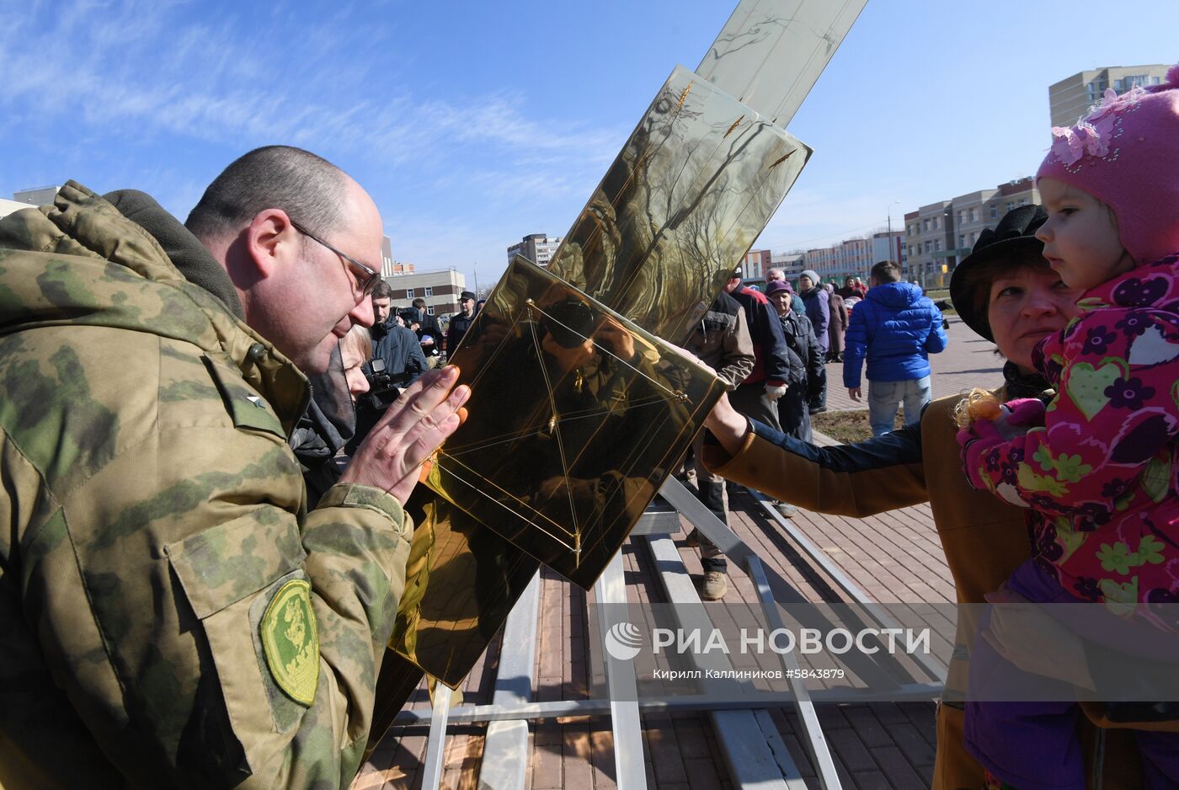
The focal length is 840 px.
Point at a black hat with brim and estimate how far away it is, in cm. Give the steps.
Position in the image: (993, 250)
Edges: (958, 316), (1031, 204)
Span in the image = sqrt((1031 - 958)**2 + (316 - 204)**2) = 134 px
Real span ~ 20.2 cm
Depth = focal length * real span / span in the image = 840 * 20.2 / 134 = 126.6 cm
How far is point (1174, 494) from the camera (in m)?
0.981
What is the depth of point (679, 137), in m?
0.987
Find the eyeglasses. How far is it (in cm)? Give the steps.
Position in the image: (357, 267)
Edges: (291, 221), (375, 286)
Span in the image = sqrt((375 - 291)**2 + (286 - 221)**2) = 106 px
Real span ~ 14.8 cm
Depth = focal length * real span / span in the image = 840 * 14.8 / 106 = 117.3 cm
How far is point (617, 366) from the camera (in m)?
0.993
